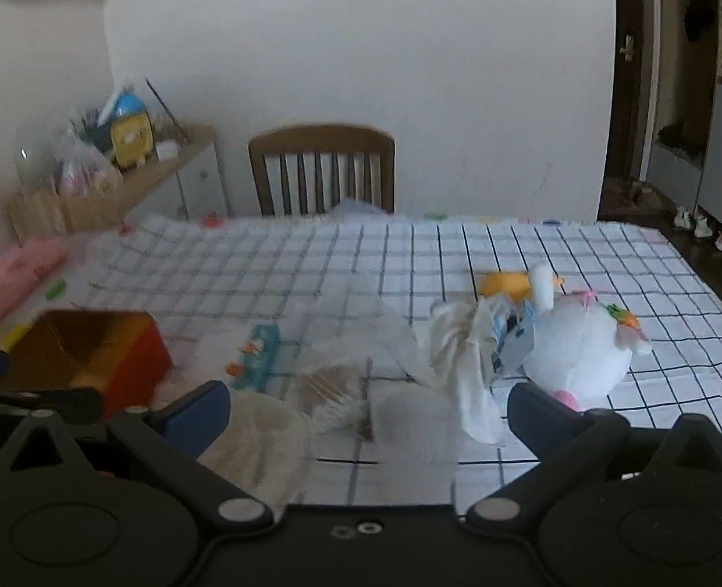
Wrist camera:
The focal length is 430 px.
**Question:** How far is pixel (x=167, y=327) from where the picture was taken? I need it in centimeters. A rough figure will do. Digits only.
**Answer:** 49

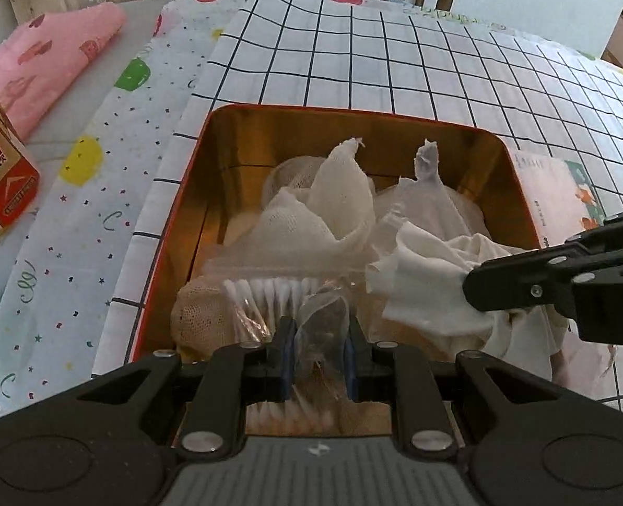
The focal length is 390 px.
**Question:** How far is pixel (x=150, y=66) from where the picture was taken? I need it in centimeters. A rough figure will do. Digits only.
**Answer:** 34

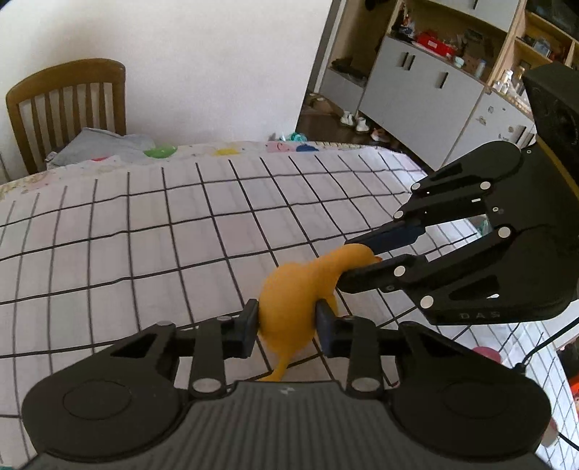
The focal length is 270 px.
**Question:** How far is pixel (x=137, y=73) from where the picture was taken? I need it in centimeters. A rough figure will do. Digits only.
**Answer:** 66

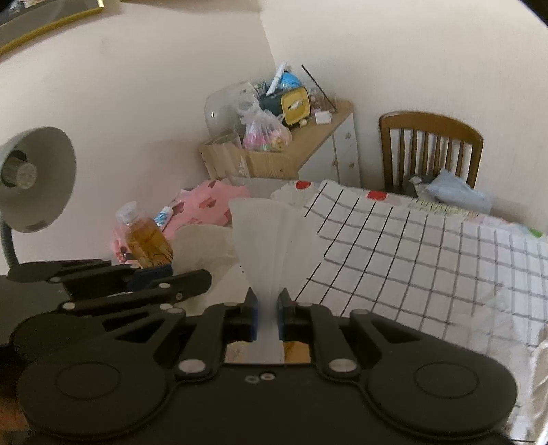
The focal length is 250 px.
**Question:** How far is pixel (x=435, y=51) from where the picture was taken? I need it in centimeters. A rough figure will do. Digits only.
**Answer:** 63

